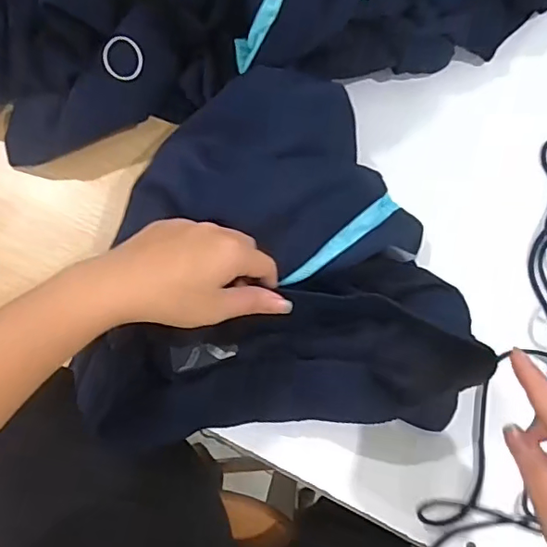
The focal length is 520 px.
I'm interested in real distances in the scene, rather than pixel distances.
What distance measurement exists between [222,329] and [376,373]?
4.99 inches

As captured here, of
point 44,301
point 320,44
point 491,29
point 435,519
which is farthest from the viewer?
point 491,29

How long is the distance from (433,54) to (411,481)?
1.271ft

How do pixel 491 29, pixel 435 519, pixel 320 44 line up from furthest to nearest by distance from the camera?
pixel 491 29 > pixel 320 44 > pixel 435 519

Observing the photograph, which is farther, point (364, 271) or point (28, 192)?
point (28, 192)

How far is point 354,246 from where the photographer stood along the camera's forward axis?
0.418m

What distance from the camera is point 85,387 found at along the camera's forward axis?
0.404 m

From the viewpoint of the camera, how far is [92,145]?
490 mm

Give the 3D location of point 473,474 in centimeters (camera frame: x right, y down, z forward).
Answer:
(16.0, 16.1, 42.2)

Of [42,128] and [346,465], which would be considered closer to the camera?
[346,465]

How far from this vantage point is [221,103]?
43.9 cm

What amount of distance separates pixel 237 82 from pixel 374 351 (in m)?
0.250

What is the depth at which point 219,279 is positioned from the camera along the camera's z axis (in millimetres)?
343

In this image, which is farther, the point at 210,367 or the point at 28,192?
the point at 28,192

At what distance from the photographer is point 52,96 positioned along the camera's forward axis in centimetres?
46.5

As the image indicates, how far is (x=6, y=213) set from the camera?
48.0cm

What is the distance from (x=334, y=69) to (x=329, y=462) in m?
0.343

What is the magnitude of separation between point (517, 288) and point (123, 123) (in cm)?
39.4

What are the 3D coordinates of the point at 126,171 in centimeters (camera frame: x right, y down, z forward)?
(-13.8, -9.5, 48.8)

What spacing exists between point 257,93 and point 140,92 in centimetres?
12.0

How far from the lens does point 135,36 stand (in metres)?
0.452

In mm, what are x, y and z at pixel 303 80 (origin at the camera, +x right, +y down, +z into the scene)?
(25, -163, 442)

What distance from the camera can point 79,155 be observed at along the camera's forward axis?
48.8 centimetres
